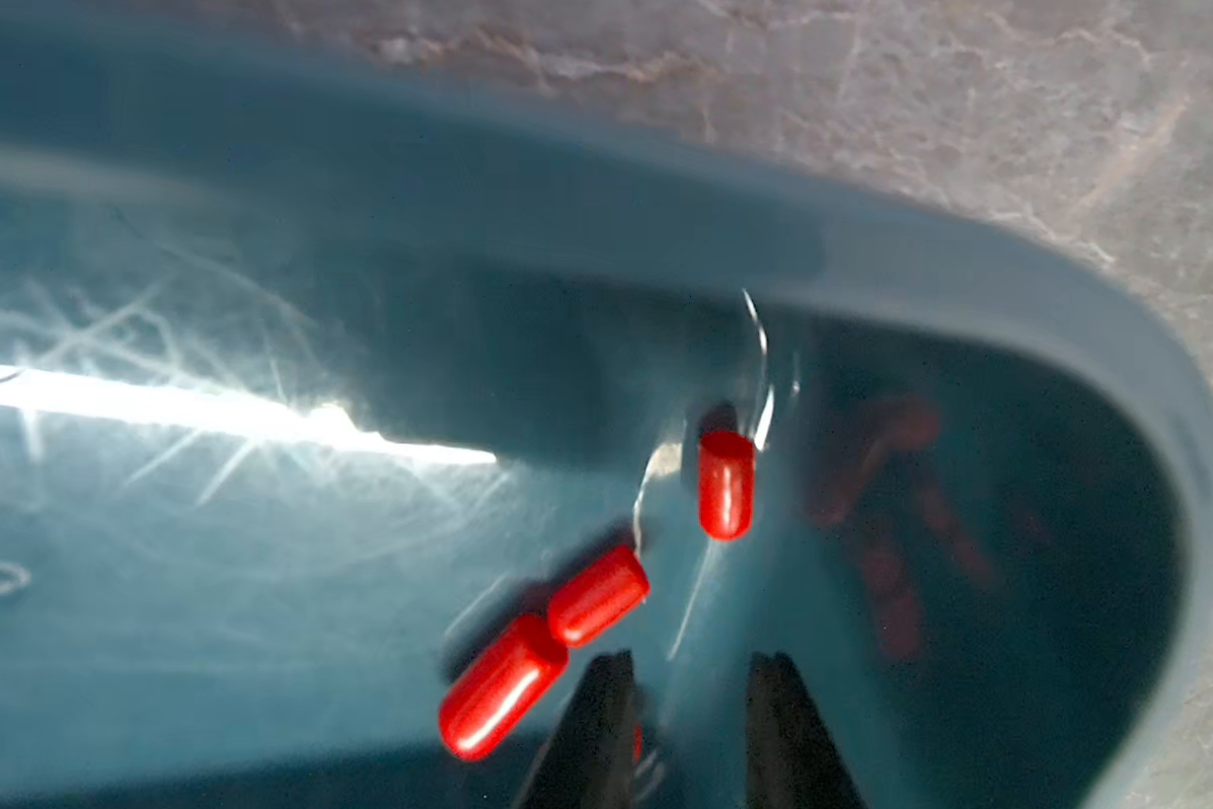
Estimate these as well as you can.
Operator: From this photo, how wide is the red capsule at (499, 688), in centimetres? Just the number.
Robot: 1.3
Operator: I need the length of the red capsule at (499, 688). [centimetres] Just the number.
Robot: 2.6
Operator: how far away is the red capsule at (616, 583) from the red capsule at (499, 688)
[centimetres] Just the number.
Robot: 2.7
